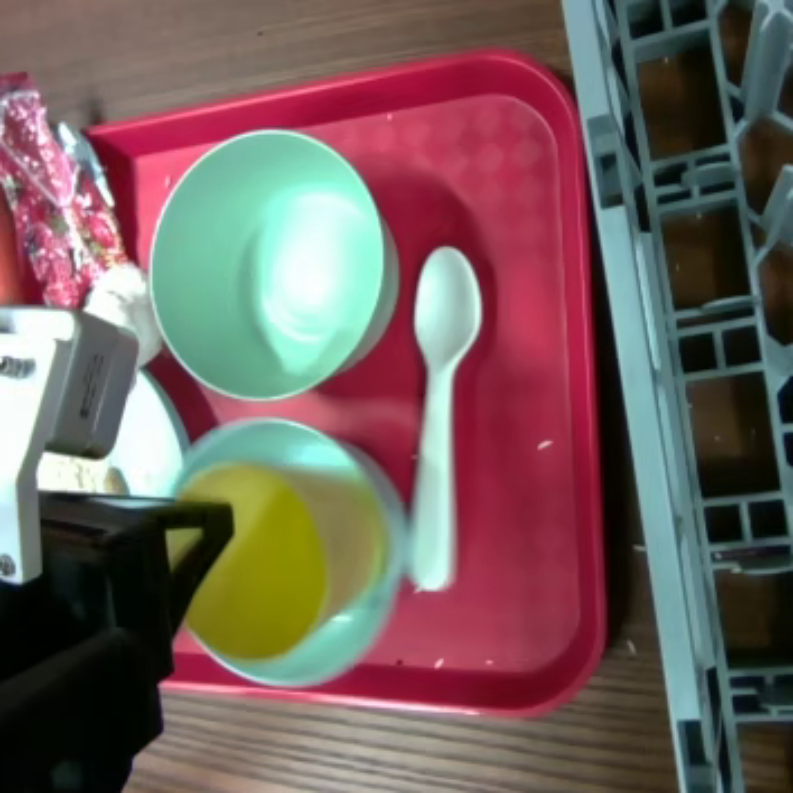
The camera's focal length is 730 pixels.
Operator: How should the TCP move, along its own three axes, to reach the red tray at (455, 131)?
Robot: 1.8 cm left / 4.5 cm up / 29.2 cm forward
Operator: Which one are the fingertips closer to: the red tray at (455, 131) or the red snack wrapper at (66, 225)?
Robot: red tray
